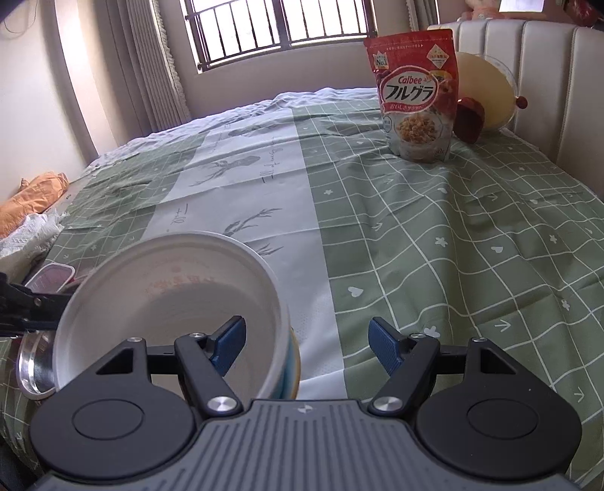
What is the distance between the camera and the point at x=90, y=131?
(A) 170.6 inches (B) 94.1 inches (C) 309.2 inches (D) 51.9 inches
Answer:
D
Please report the distance between the lens and the point at x=331, y=293.
(A) 10.7 inches (B) 34.3 inches (C) 19.2 inches
Answer:
A
How far apart are the point at x=90, y=131 and the point at x=89, y=162 in real space, point to point?
(A) 23.3 inches (B) 8.8 inches (C) 14.3 inches (D) 37.9 inches
Answer:
B
How far from the camera would you say the point at x=446, y=153 is?
(A) 36.5 inches (B) 17.6 inches (C) 75.6 inches (D) 156.6 inches
Answer:
B
How far is the point at x=287, y=172 away from the point at x=201, y=374?
(A) 12.5 inches (B) 8.5 inches (C) 18.4 inches
Answer:
C
Work out how far the point at x=201, y=374 is from the camera's viewpoint.
(A) 2.6 inches (B) 1.2 inches
Answer:
A
Any idea how far the point at x=440, y=227 is from the point at x=446, y=153?
(A) 6.6 inches (B) 10.5 inches (C) 2.6 inches (D) 4.1 inches
Answer:
B
